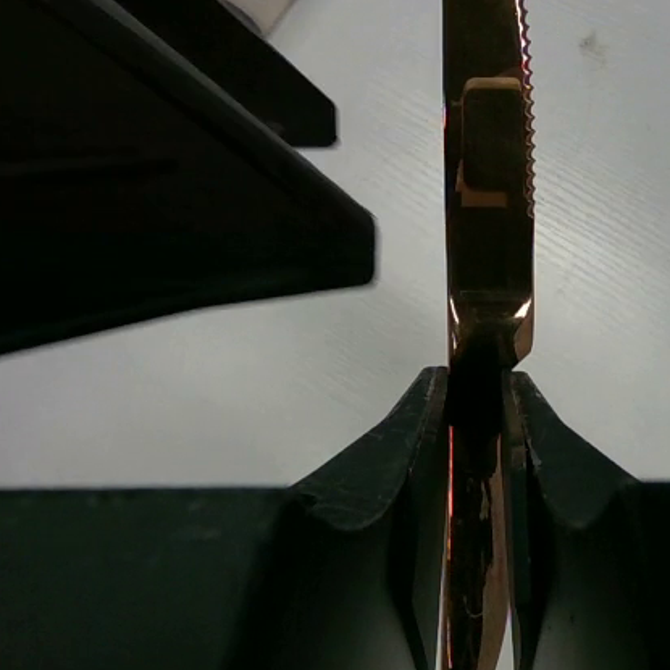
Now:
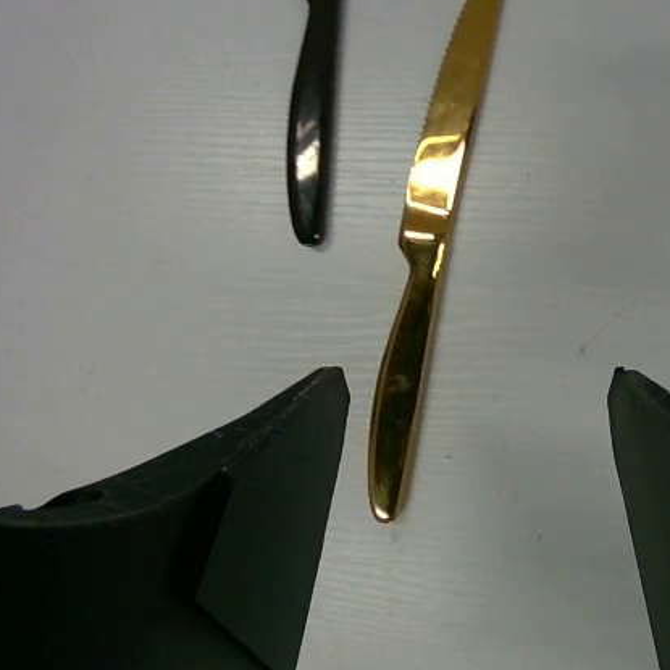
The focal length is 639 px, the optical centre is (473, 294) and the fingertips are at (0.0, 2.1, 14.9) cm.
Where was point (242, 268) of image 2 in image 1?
[627, 333]
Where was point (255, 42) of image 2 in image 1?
out of view
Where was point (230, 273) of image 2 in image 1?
[615, 331]
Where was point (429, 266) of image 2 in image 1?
out of view
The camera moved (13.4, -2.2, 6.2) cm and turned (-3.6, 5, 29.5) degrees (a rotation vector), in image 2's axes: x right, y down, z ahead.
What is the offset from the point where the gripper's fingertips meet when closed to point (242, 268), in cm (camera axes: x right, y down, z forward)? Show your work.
In image 1: (627, 333)
Lens distortion: small
Corrected for the turn = (627, 333) rotated by (3.6, -5, -29.5) degrees = (561, 229)
Shift in x = 561 - 242 = 319 px
Pixels from centre = 561 - 473 = 88 px
Depth = (focal length × move right - pixels from centre × move ahead) / shift = (639 × 13.4 - 88 × 6.2) / 319 = (8562.6 - 545.6) / 319 = 8017 / 319 = 25.1 cm
Right of the camera = (x - centre x) × depth / focal length = (242 - 473) × 25.1 / 639 = -9.1 cm
Down from the camera = (y - centre y) × depth / focal length = (268 - 294) × 25.1 / 639 = -1.0 cm
Offset = (right, down, depth) - fingertips = (-9.1, -1.0, 25.1) - (0.0, 2.1, 14.9) = (-9.1, -3.1, 10.2) cm
Would the fingertips close on that exact spot? no
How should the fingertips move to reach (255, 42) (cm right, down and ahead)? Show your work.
In image 1: out of view, so can't triangulate
Depth by eye ≈ 25.1 cm
Right of the camera ≈ -8.7 cm
Down from the camera ≈ -10.0 cm
Offset = (right, down, depth) - fingertips = (-8.7, -10.0, 25.1) - (0.0, 2.1, 14.9) = (-8.7, -12.1, 10.2) cm
Would the fingertips close on that exact spot? no
